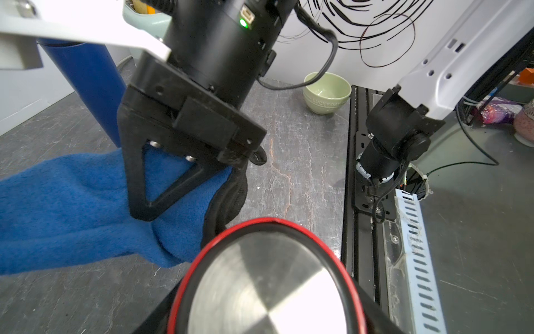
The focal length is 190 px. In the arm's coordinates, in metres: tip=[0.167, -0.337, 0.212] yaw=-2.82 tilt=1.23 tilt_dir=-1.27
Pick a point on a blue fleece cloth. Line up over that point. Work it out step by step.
Blue fleece cloth: at (67, 223)
Going straight down, the gripper lands at: (257, 324)
Offset right in the picture ≈ -0.112 m
Offset up in the picture ≈ 0.022 m
Picture right, in the arm's axes = (cos(yaw), sin(yaw)) = (cos(-2.82), sin(-2.82)) = (-0.949, -0.316)
Picture up, in the arm's axes = (-sin(yaw), cos(yaw)) = (0.316, -0.949)
Move = offset right · picture right + offset up · picture up = -0.112 · (-0.949, -0.316) + 0.022 · (0.316, -0.949) = (0.113, 0.015) m
Goal = tip + move = (0.167, -0.337) + (0.113, 0.015) = (0.280, -0.322) m
Distance to move = √(0.113² + 0.015²) = 0.114 m
Lined up already (within 0.02 m)? 0.114 ≥ 0.02, so no
